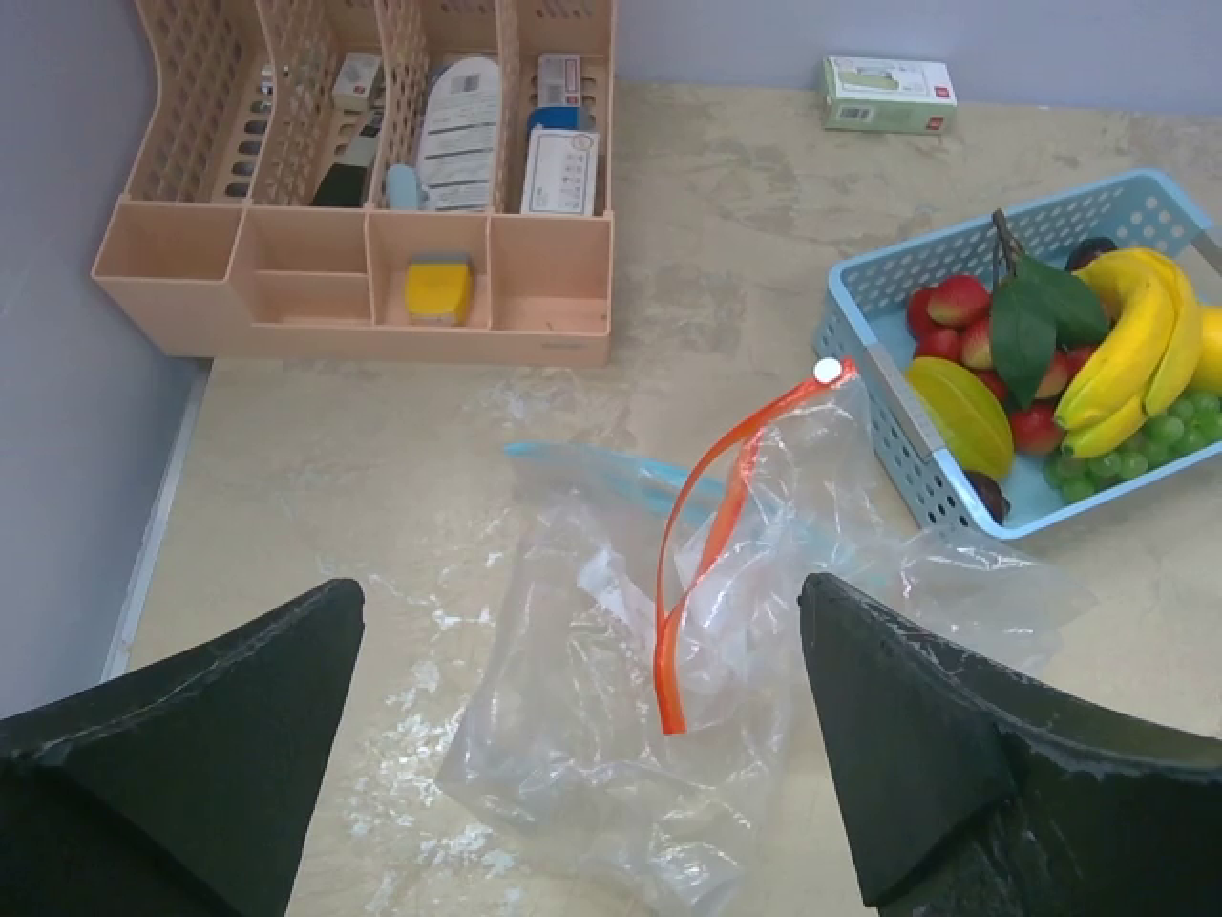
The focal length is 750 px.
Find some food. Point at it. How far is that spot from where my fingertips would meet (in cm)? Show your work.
Where the fingertips would meet: pixel (579, 590), depth: about 14.8 cm
Food: pixel (969, 419), depth: about 48.5 cm
Ahead = object depth - fingertip depth = 48.5 - 14.8 = 33.7 cm
Right of the fingertips: about 23.7 cm
Down from the fingertips: about -5.5 cm
Distance = sqrt(ahead^2 + right^2 + down^2) = sqrt(33.7^2 + 23.7^2 + (-5.5)^2) = 41.6 cm
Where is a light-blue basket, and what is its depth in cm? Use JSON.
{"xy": [1138, 209], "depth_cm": 56.3}
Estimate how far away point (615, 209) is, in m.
0.615
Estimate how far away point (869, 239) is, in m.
0.615
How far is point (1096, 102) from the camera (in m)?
0.696
